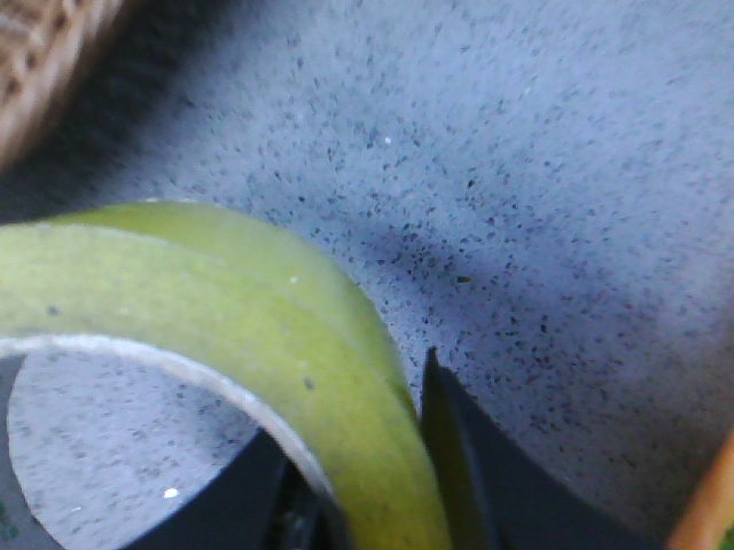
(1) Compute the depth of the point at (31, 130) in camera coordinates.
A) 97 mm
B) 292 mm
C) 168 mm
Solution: C
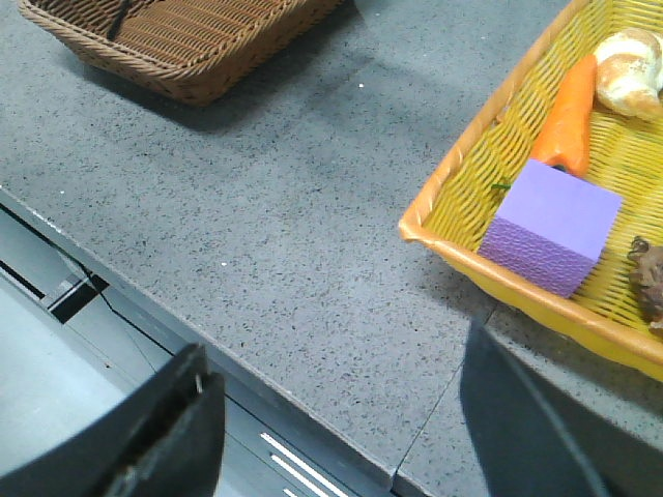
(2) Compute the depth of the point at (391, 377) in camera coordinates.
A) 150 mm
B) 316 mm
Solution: B
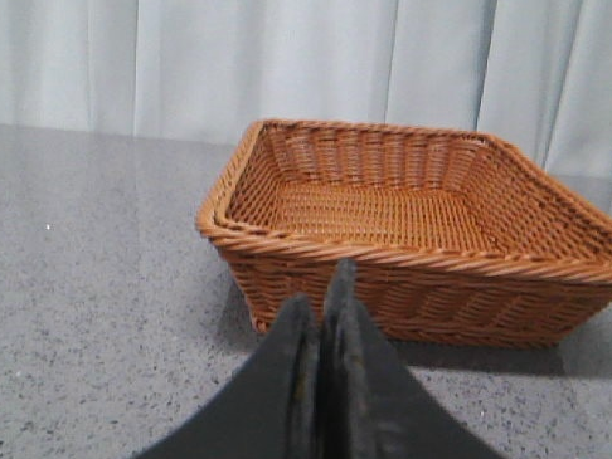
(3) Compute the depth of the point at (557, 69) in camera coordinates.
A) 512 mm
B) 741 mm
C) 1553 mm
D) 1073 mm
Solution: B
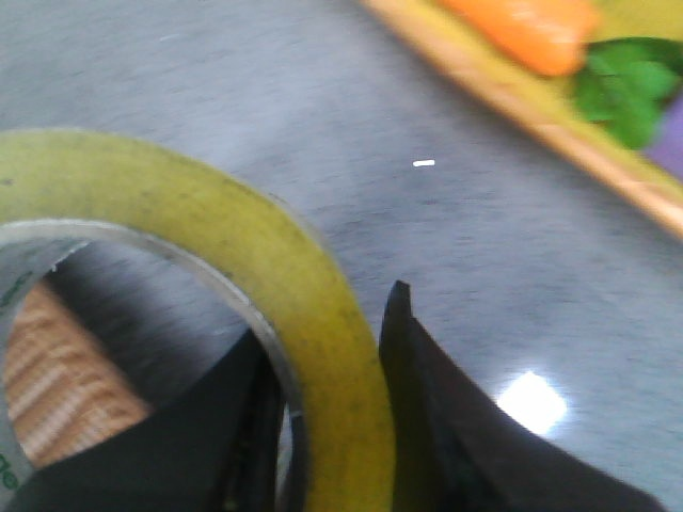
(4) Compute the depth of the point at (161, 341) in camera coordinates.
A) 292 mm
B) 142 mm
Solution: A
